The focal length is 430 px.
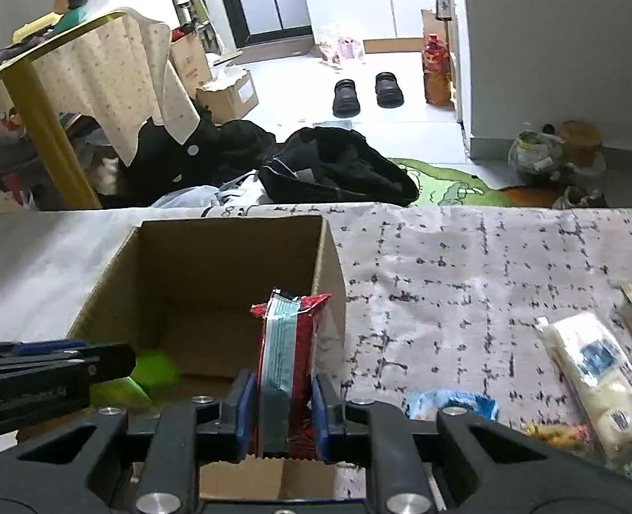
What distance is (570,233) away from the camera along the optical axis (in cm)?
36.1

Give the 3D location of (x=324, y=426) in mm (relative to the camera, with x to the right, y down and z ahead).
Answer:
(2, 40, 95)

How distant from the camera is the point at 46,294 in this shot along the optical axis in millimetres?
446

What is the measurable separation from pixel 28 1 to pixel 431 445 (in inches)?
74.37

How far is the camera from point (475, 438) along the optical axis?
2.95 inches

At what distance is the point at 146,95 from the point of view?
0.964 metres

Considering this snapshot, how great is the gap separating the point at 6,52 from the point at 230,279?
1.912 feet

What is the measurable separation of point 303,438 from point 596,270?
0.337m

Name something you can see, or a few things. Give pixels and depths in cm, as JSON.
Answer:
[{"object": "draped table", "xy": [56, 86], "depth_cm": 95.1}]

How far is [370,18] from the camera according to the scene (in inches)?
84.73

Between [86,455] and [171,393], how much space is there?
0.856 feet

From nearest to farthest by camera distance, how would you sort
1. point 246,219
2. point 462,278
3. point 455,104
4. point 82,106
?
point 246,219
point 462,278
point 82,106
point 455,104

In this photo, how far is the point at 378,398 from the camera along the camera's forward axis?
28.6 centimetres

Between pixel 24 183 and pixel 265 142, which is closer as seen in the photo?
pixel 24 183

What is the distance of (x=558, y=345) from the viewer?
27.8 centimetres

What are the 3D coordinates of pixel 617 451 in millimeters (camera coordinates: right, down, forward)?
(186, 113, 192)

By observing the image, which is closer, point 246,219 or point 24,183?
point 246,219

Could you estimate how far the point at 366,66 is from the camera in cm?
209.9
